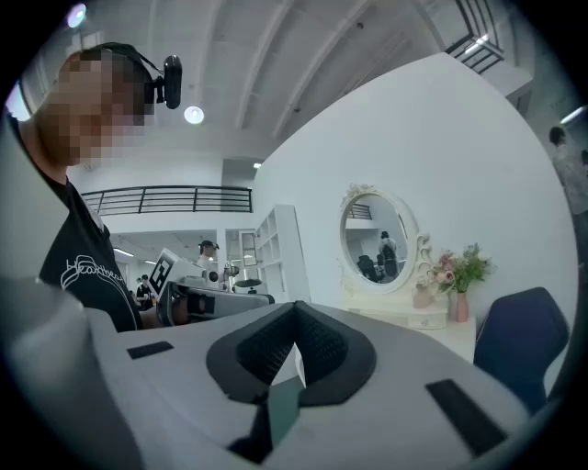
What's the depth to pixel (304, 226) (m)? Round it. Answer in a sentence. The distance from the camera to pixel (304, 226) is 1.4 m.
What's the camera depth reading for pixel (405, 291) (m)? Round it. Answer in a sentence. In camera coordinates, pixel (405, 291) has a depth of 0.6 m.
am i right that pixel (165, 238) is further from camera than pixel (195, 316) Yes.
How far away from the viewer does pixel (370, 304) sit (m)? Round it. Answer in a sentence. From the lens, pixel (370, 304) is about 0.8 m away.
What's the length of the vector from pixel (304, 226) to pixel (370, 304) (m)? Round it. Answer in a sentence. The distance separating pixel (304, 226) and pixel (370, 304) is roughly 0.9 m.
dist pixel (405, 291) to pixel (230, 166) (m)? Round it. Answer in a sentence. From pixel (405, 291) to pixel (230, 166) it is 5.1 m.
